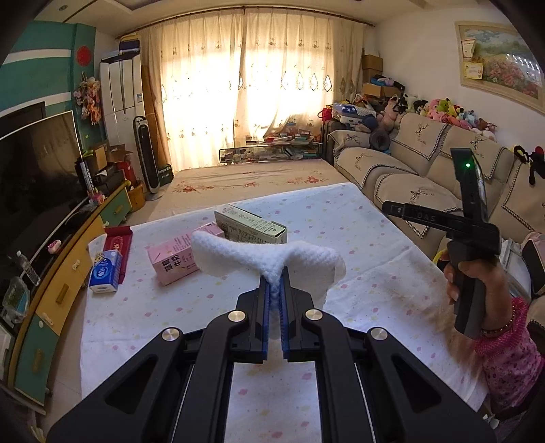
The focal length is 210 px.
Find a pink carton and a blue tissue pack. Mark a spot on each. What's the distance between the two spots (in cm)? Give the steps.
Pink carton: at (171, 259), depth: about 27.6 cm
Blue tissue pack: at (105, 273), depth: about 25.9 cm
Gap across the image: about 13.4 cm
Depth gap = 27.6 - 25.9 = 1.7 cm
Distance = sqrt(gap across the image^2 + depth gap^2) = sqrt(13.4^2 + 1.7^2) = 13.5 cm
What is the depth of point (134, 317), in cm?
23.2
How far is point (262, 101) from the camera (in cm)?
237.0
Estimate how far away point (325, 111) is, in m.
2.35
